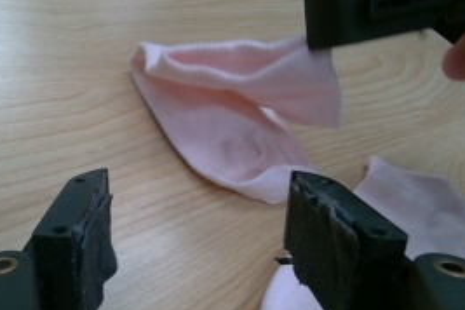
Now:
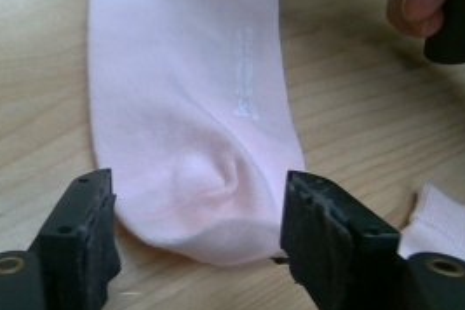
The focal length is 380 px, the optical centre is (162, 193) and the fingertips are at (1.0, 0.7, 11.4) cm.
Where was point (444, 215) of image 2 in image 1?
[387, 176]
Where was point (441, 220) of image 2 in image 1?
[385, 178]
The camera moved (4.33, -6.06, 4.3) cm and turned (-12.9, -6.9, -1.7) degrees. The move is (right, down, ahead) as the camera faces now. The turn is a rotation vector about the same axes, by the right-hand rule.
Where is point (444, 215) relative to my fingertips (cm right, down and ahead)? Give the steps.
In image 1: (387, 176)
Lens distortion: small
Without the rotation = (387, 176) rotated by (12.9, 6.9, 1.7) degrees = (466, 91)
Shift in y = 91 - 215 = -124 px
Pixels from centre = 91 - 193 = -102 px
Depth = (focal length * move down - pixels from centre * move ahead) / shift = (380 * (-6.06) - (-102) * 4.3) / (-124) = (-2302.8 - (-438.6)) / (-124) = -1864.2 / (-124) = 15.0 cm
Right of the camera: about 11.3 cm
Down from the camera: about 0.9 cm
From the fingertips = (right, down, depth) - fingertips = (11.3, 0.9, 15.0) - (1.0, 0.7, 11.4) = (10.3, 0.2, 3.6) cm
Between the fingers? no
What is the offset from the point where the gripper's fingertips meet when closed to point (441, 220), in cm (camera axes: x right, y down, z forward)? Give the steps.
In image 1: (385, 178)
Lens distortion: small
Without the rotation = (385, 178) rotated by (12.9, 6.9, 1.7) degrees = (463, 93)
Shift in y = 93 - 220 = -127 px
Pixels from centre = 93 - 193 = -100 px
Depth = (focal length * move down - pixels from centre * move ahead) / shift = (380 * (-6.06) - (-100) * 4.3) / (-127) = (-2302.8 - (-430)) / (-127) = -1872.8 / (-127) = 14.7 cm
Right of the camera = (x - centre x) * depth / focal length = (441 - 162) * 14.7 / 380 = 10.8 cm
Down from the camera = (y - centre y) * depth / focal length = (220 - 193) * 14.7 / 380 = 1.0 cm
From the fingertips = (right, down, depth) - fingertips = (10.8, 1.0, 14.7) - (1.0, 0.7, 11.4) = (9.8, 0.3, 3.3) cm
Between the fingers? no
